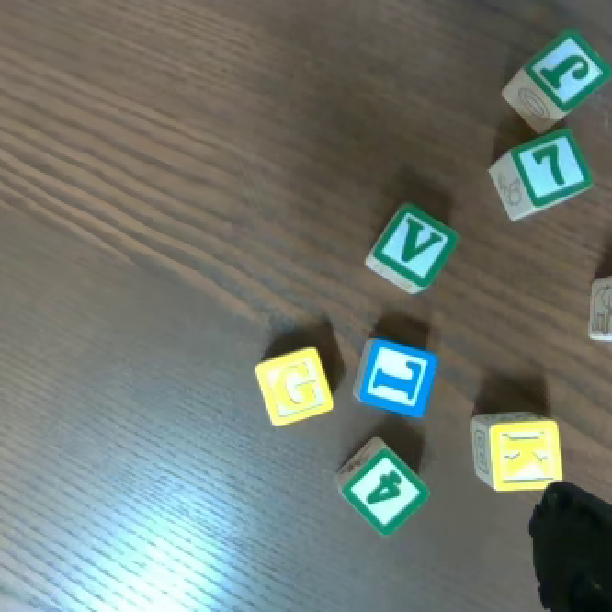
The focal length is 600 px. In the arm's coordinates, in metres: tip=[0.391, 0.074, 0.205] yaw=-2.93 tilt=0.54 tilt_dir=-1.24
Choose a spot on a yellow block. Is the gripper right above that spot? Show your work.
Yellow block: pixel (291, 374)
Where the gripper would land: (264, 411)
Offset right in the image ≈ 0.012 m
Offset up in the image ≈ 0.018 m
Image right, in the arm's axes = (cos(yaw), sin(yaw)) = (cos(-2.93), sin(-2.93)) = (-0.978, -0.210)
Image up, in the arm's axes = (-sin(yaw), cos(yaw)) = (0.210, -0.978)
Move = offset right × image right + offset up × image up = 0.012 × (-0.978, -0.210) + 0.018 × (0.210, -0.978) = (-0.008, -0.020) m
Goal = tip + move = (0.391, 0.074) + (-0.008, -0.020) = (0.383, 0.054) m
Length of the move = √((-0.008)² + (-0.020)²) = 0.022 m
Lined up (within 0.02 m)? 0.022 ≥ 0.02, so no
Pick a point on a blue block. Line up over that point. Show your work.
Blue block: pixel (396, 374)
Where the gripper would land: (264, 411)
Offset right in the image ≈ 0.059 m
Offset up in the image ≈ 0.018 m
Image right, in the arm's axes = (cos(yaw), sin(yaw)) = (cos(-2.93), sin(-2.93)) = (-0.978, -0.210)
Image up, in the arm's axes = (-sin(yaw), cos(yaw)) = (0.210, -0.978)
Move = offset right × image right + offset up × image up = 0.059 × (-0.978, -0.210) + 0.018 × (0.210, -0.978) = (-0.054, -0.030) m
Goal = tip + move = (0.391, 0.074) + (-0.054, -0.030) = (0.337, 0.044) m
Length of the move = √((-0.054)² + (-0.030)²) = 0.062 m
Lined up before the move (within 0.02 m)? 0.062 ≥ 0.02, so no
